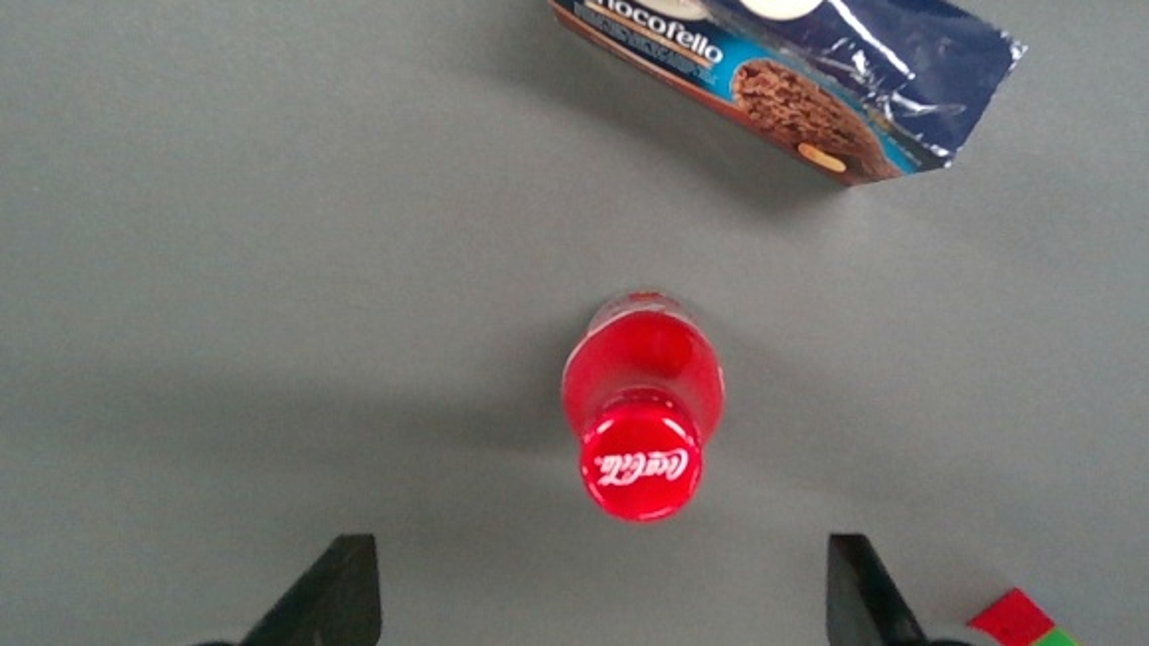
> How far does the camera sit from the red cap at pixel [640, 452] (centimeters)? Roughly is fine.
17 centimeters
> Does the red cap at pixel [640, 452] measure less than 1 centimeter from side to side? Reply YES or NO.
NO
